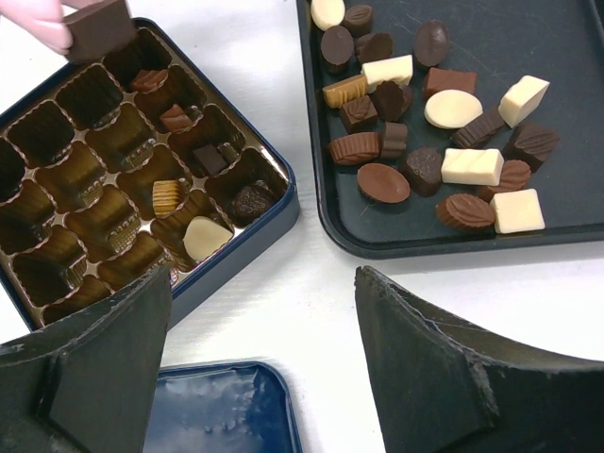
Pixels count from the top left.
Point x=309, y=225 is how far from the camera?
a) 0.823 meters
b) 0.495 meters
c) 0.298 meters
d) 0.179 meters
c) 0.298 meters

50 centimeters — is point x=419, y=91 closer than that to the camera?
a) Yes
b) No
a) Yes

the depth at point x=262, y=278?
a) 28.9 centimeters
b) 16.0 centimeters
a) 28.9 centimeters

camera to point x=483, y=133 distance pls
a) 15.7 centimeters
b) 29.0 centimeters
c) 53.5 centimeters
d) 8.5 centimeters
b) 29.0 centimeters

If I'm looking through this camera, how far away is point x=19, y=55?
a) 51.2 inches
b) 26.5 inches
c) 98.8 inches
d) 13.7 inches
d) 13.7 inches

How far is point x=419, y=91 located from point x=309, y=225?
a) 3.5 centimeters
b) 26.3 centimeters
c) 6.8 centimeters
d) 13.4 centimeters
d) 13.4 centimeters

